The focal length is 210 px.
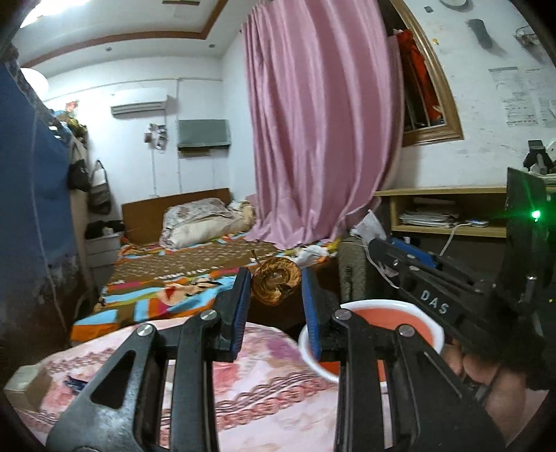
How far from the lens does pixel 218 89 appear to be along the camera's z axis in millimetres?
2646

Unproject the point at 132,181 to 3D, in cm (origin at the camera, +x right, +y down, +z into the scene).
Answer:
(-169.5, -48.2, 212.3)

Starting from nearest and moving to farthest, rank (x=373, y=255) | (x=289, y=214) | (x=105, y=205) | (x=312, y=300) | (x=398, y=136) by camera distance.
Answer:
(x=312, y=300) → (x=373, y=255) → (x=398, y=136) → (x=289, y=214) → (x=105, y=205)

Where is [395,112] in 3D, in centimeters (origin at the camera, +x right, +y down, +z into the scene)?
(57.4, -51.5, 79.8)

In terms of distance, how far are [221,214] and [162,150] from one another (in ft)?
3.867

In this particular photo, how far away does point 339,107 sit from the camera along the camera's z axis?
1.046m

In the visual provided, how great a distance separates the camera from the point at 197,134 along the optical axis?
2.453m

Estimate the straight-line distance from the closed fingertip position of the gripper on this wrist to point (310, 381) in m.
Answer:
0.177

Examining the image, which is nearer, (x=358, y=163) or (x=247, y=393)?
(x=247, y=393)

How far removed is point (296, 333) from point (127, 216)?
2208 mm

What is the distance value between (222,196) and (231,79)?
1628 mm

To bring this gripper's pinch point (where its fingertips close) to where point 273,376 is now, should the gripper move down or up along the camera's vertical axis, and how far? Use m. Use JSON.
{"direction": "down", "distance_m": 0.161}

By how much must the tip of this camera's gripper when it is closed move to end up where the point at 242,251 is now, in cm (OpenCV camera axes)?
(-21.6, 16.9, 131.0)

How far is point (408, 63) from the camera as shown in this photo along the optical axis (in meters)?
0.733

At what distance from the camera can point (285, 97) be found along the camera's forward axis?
1421 millimetres

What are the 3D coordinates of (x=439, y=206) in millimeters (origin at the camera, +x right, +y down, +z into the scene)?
(634, -60, 637)

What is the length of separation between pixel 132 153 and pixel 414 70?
9.258 ft

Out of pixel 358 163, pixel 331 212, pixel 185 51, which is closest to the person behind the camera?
pixel 358 163

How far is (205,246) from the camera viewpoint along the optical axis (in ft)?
5.761

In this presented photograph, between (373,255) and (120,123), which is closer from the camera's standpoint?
(373,255)

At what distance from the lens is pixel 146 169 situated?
221.1 centimetres

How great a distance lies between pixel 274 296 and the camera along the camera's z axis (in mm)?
115

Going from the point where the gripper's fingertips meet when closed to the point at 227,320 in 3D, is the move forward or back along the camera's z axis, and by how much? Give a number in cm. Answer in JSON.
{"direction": "back", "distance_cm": 5.5}

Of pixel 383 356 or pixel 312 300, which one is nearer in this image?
pixel 383 356

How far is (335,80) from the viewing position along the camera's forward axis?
3.296 ft

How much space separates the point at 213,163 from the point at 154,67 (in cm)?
178.4

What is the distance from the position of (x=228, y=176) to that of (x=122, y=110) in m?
1.741
